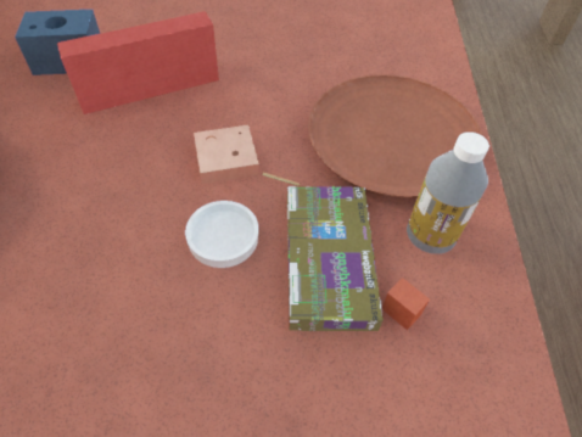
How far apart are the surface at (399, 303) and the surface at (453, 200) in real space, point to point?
122 mm

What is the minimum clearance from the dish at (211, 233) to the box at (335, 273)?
37 mm

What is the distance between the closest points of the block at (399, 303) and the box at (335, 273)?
6 mm

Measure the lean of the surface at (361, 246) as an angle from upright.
90 degrees

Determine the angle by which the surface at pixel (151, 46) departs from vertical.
0 degrees

